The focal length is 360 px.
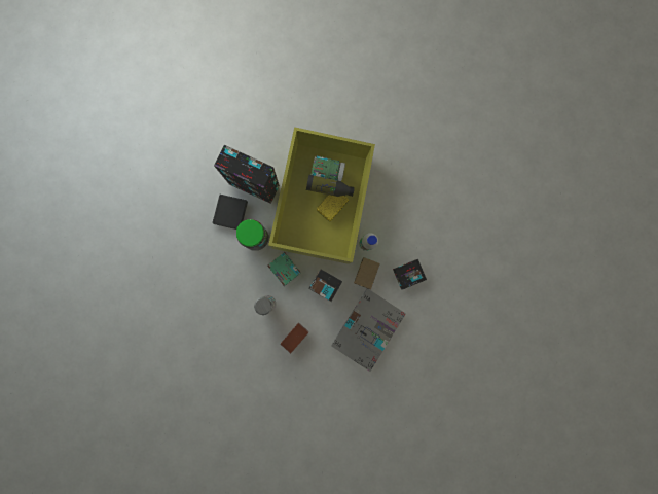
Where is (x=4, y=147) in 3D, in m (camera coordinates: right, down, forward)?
(-1.071, -0.327, 1.198)

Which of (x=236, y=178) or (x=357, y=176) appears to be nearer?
(x=236, y=178)

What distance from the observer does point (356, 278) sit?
3.929 ft

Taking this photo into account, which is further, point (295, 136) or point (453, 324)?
point (453, 324)

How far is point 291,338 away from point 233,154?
1.921ft

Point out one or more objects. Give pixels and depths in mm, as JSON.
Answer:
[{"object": "bottle", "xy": [328, 186], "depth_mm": 1132}, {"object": "box", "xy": [229, 211], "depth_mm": 1191}, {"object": "block", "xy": [294, 338], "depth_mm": 1158}]

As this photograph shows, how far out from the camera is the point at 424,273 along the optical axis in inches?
47.67

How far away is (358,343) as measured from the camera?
118.6 cm

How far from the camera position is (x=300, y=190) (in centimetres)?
123.7

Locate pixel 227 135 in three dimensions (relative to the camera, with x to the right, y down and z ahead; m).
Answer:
(-0.347, -0.382, 1.244)

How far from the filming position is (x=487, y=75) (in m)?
1.319

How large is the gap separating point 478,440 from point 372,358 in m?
0.445

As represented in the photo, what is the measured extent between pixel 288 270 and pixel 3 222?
934 millimetres

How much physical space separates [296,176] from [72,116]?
0.777 m

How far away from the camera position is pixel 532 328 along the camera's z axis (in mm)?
1240

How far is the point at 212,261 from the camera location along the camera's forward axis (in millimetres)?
1201

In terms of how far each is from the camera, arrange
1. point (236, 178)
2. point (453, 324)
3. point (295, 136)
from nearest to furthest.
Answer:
point (236, 178)
point (295, 136)
point (453, 324)

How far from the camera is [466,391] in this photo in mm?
1207
